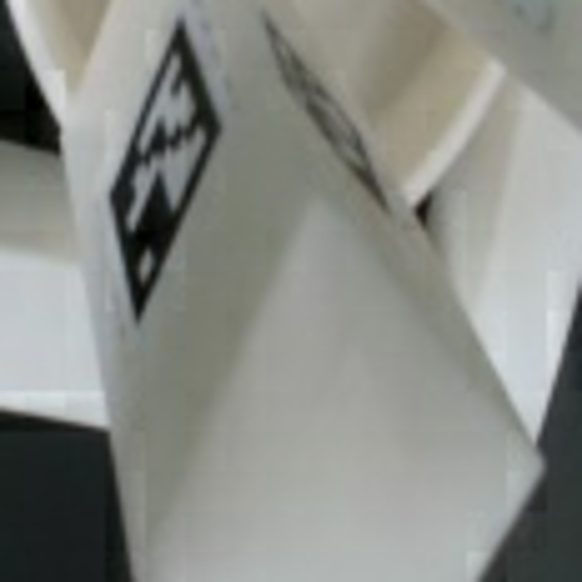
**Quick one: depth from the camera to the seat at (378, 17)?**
167 mm from the camera.

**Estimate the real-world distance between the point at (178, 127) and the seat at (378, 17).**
70 mm or so.

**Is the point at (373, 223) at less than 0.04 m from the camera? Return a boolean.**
false

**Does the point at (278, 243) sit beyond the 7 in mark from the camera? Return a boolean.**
false

